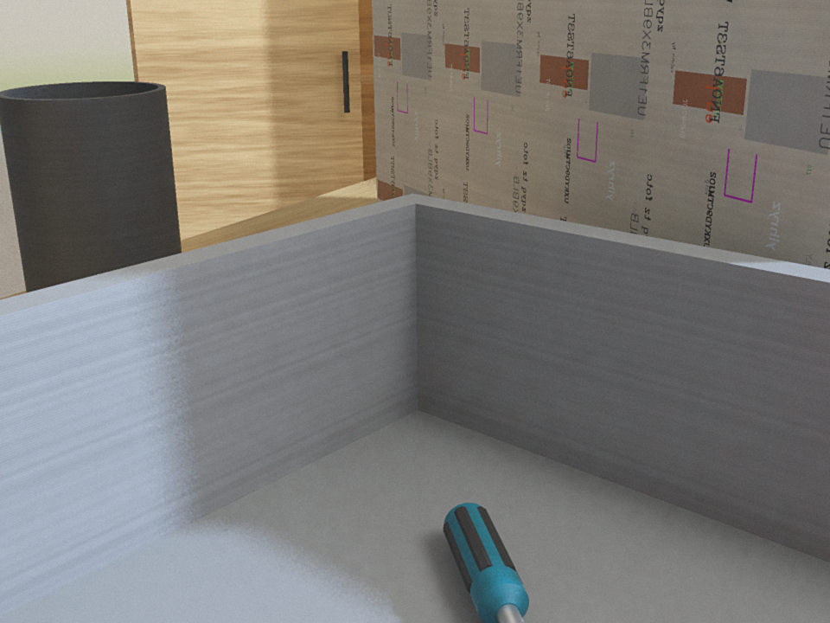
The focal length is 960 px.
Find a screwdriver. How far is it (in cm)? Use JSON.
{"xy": [485, 565], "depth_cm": 22.0}
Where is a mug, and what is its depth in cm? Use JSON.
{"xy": [89, 177], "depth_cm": 38.0}
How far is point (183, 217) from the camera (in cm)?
182.1
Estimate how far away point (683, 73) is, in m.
0.286
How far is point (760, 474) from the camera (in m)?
0.247
